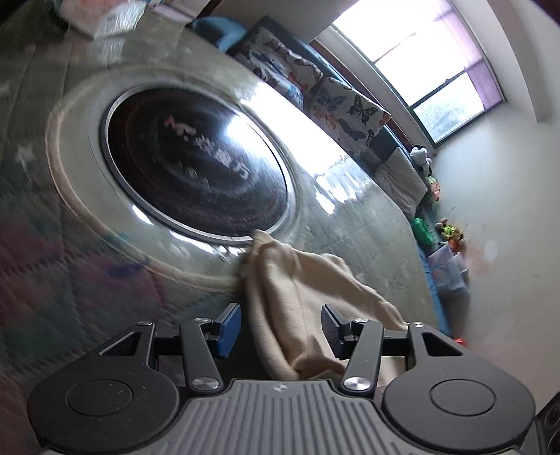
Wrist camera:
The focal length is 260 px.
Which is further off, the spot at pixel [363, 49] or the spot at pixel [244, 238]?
the spot at pixel [363, 49]
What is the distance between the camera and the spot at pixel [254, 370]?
about 16.8 cm
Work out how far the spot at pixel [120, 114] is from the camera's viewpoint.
about 19.7 cm
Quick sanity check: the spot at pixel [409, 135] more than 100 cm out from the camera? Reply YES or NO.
YES
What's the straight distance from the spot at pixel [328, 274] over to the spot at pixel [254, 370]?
about 10.3 cm
